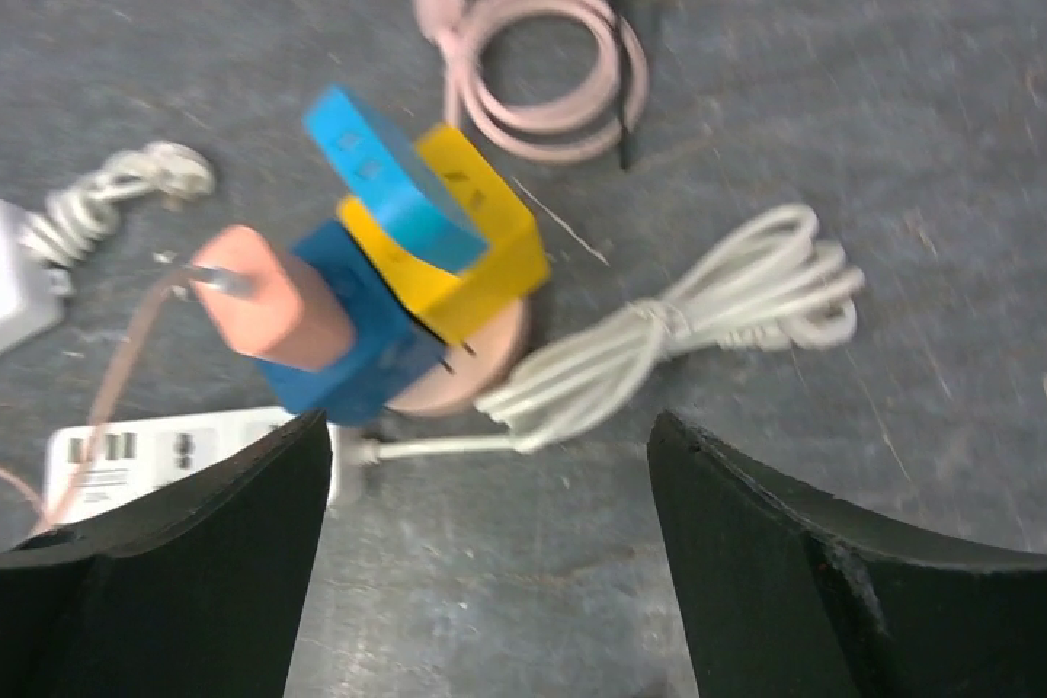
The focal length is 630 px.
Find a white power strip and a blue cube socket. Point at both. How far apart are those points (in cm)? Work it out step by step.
White power strip: pixel (157, 450), depth ~ 30.9 cm
Blue cube socket: pixel (372, 156), depth ~ 18.7 cm
Offset in the image plane ~ 16.9 cm
Depth offset = 30.9 - 18.7 = 12.2 cm
Total distance = sqrt(offset in the image plane**2 + depth offset**2) = sqrt(16.9**2 + 12.2**2) = 20.8 cm
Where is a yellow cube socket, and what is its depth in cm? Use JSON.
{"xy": [454, 301], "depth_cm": 24.6}
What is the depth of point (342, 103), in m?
0.194
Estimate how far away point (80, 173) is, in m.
0.390
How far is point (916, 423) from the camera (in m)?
0.276
